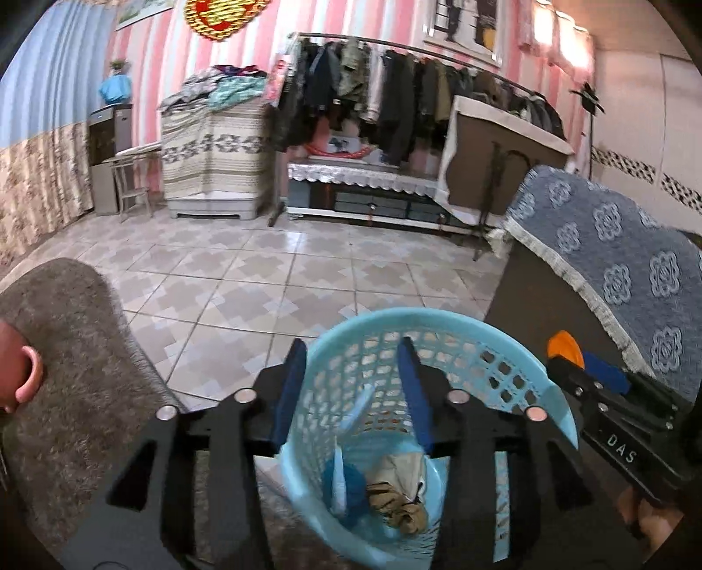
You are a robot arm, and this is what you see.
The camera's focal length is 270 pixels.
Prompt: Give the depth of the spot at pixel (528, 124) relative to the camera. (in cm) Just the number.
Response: 132

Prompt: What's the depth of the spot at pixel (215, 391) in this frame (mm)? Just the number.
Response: 670

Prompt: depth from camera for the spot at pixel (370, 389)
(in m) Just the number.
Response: 0.30

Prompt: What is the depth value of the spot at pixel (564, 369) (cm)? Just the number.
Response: 13

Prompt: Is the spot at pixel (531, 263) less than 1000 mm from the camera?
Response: Yes

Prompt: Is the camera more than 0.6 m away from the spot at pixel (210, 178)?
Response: Yes

